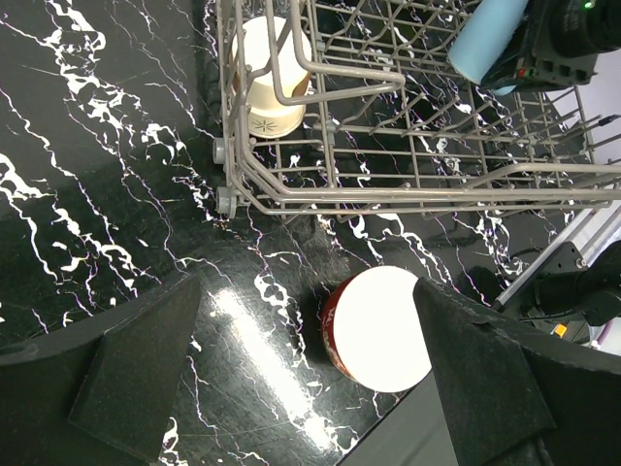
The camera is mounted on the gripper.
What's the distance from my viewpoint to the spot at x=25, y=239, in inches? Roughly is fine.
Maybe 13 inches.
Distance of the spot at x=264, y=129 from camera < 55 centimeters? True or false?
true
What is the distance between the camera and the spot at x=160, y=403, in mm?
Depth: 113 millimeters.
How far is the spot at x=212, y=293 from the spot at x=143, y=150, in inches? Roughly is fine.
About 6 inches.
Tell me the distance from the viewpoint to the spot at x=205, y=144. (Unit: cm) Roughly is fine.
It's about 40 centimeters away.
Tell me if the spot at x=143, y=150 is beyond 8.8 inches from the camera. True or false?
true
